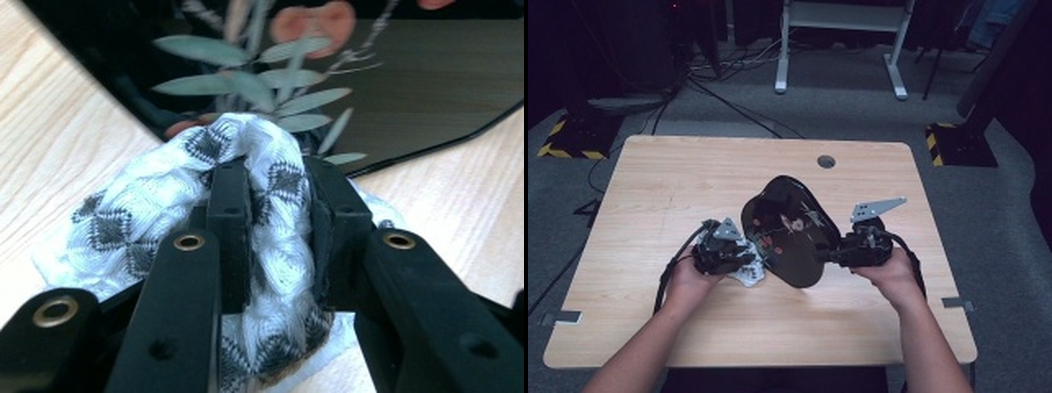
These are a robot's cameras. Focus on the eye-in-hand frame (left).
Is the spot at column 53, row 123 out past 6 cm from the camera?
yes
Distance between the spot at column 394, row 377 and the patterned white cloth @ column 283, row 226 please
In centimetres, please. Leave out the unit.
4.1
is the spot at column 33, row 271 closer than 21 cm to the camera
yes
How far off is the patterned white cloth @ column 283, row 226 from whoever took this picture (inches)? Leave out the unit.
3.6
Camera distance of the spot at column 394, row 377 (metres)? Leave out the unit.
0.066
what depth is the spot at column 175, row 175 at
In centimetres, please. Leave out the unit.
9.7
